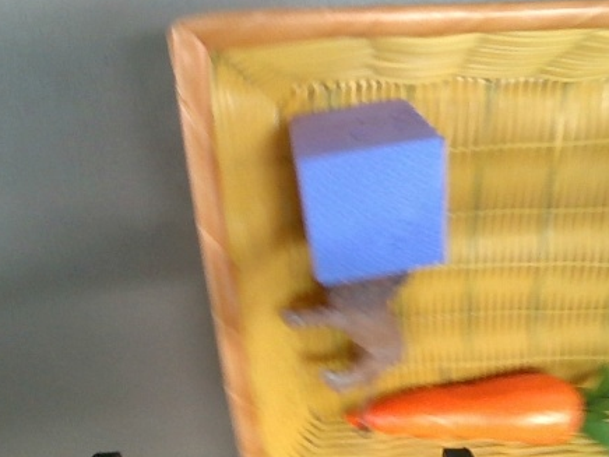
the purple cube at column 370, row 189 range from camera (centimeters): 22.5
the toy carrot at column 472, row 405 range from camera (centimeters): 33.0
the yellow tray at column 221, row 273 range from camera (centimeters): 23.9
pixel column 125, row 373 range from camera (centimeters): 33.8
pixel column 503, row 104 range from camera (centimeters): 28.1
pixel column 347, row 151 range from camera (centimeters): 21.8
